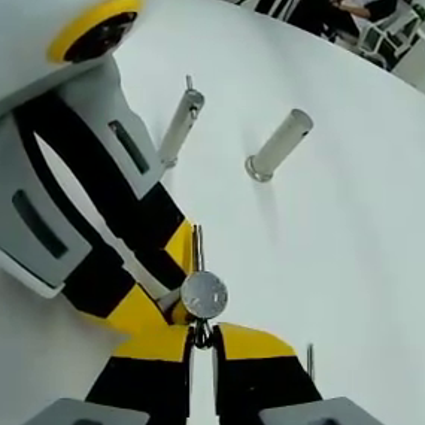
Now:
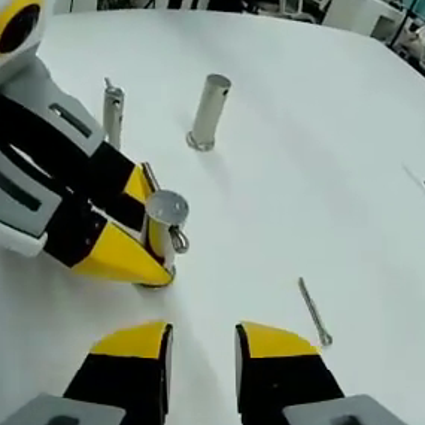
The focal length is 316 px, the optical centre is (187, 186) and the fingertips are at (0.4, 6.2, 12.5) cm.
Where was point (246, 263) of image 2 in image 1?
[269, 315]
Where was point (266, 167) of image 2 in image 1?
[315, 219]
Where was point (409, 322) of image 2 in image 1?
[388, 410]
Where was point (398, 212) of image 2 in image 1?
[417, 300]
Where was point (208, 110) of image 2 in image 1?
[280, 143]
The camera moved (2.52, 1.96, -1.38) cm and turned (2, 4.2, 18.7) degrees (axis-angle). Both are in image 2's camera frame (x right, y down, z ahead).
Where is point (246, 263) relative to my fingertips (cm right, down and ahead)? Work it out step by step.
Same point in image 1: (269, 315)
Lens distortion: too large to triangulate
Depth by eye ≈ 20.5 cm
Right of the camera ≈ 4.0 cm
Down from the camera ≈ 5.2 cm
Offset = (right, down, depth) - fingertips = (4.0, 5.2, 20.5) - (0.4, 6.2, 12.5) = (3.6, -1.0, 8.0) cm
Would the fingertips close on that exact spot? no
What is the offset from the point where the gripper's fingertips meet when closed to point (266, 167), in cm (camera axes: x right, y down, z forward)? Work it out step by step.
Same point in image 1: (315, 219)
Lens distortion: too large to triangulate
Depth by eye ≈ 27.3 cm
Right of the camera ≈ 7.0 cm
Down from the camera ≈ -1.6 cm
Offset = (right, down, depth) - fingertips = (7.0, -1.6, 27.3) - (0.4, 6.2, 12.5) = (6.6, -7.8, 14.8) cm
Would the fingertips close on that exact spot? no
